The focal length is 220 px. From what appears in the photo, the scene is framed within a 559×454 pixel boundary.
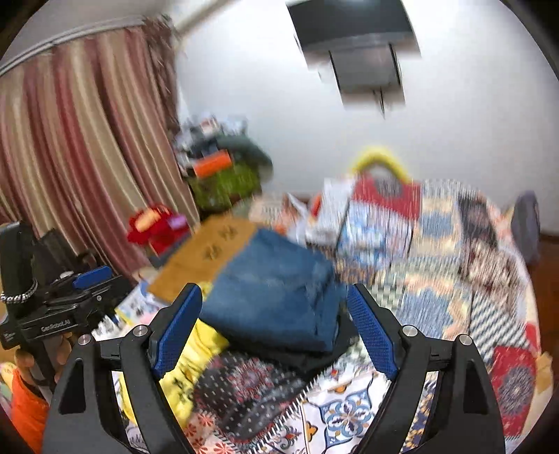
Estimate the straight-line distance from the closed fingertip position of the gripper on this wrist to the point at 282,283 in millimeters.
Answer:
239

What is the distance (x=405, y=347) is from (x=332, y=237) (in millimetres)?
525

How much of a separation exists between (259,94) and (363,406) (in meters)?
1.752

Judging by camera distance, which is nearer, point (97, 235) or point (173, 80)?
point (97, 235)

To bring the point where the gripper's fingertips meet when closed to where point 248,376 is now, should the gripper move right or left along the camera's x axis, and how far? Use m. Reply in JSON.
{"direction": "left", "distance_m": 0.045}

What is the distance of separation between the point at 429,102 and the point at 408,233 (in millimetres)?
977

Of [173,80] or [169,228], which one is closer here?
[169,228]

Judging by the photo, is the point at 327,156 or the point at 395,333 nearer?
the point at 395,333

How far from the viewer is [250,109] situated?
1.500 metres

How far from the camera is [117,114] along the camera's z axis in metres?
1.145

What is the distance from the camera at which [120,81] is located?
1066mm

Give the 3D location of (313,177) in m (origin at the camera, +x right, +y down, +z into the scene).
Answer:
(0.309, -0.414, 1.587)

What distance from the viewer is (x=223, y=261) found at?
0.744 m

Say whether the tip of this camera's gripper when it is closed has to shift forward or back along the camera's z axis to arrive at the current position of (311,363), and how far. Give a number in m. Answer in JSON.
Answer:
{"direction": "forward", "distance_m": 0.155}

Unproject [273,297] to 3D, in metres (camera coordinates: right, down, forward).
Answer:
(0.000, 0.105, 0.332)

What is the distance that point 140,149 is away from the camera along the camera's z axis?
4.444 feet

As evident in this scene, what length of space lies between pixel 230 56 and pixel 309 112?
32.48 inches

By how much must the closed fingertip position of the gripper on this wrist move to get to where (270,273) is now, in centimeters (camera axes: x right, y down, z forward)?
(-0.5, 4.1, 26.3)

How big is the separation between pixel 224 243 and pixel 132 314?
493 millimetres

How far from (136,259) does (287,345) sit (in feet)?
4.964

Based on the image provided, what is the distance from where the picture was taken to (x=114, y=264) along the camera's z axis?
1274 millimetres

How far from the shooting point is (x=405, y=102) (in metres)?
0.928

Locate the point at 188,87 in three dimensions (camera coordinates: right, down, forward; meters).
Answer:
(-0.809, -1.392, 1.618)

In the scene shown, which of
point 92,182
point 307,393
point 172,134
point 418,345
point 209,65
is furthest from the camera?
point 172,134

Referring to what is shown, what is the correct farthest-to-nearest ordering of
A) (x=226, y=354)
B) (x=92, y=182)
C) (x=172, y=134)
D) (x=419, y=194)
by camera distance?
1. (x=172, y=134)
2. (x=92, y=182)
3. (x=419, y=194)
4. (x=226, y=354)

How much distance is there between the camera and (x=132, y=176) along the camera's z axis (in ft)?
4.518

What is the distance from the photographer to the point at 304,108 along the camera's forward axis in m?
1.297
